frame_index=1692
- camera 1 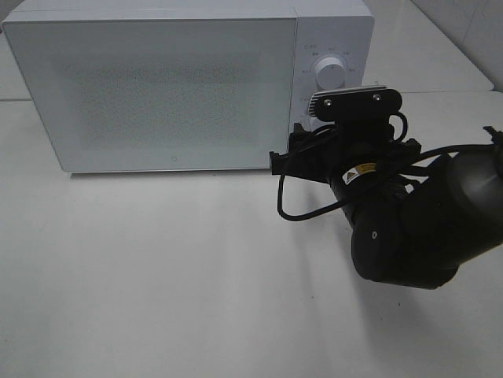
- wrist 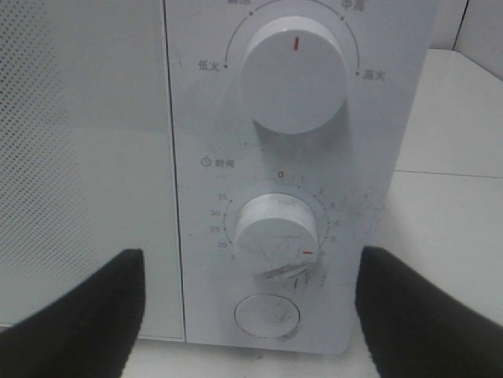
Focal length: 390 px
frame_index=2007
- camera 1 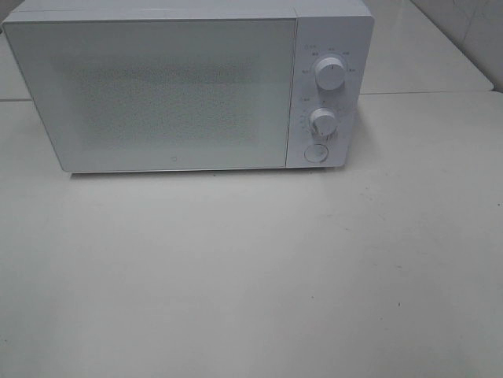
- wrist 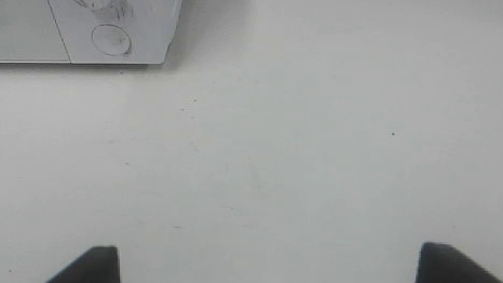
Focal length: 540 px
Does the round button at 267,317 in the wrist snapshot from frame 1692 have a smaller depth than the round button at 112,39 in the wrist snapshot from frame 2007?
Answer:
yes
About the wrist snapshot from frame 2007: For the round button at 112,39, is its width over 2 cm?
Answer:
yes
